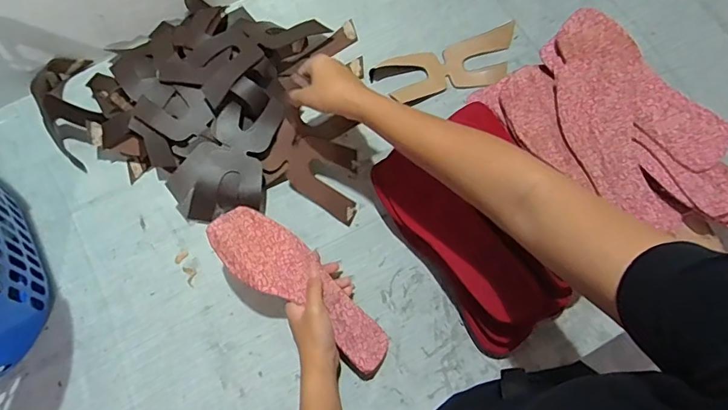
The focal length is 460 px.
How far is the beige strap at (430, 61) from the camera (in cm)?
66.7
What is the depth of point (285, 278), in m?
0.52
